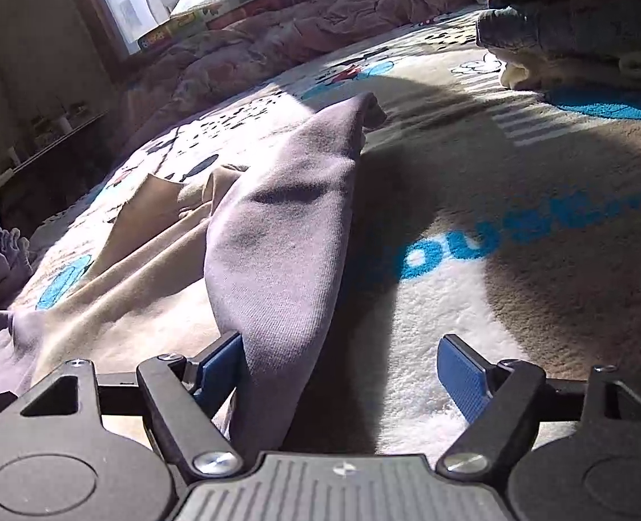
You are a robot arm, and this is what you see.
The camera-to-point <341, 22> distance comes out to 133 centimeters.
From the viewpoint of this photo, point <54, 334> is 31 centimeters away.
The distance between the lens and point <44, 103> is 183 centimeters.
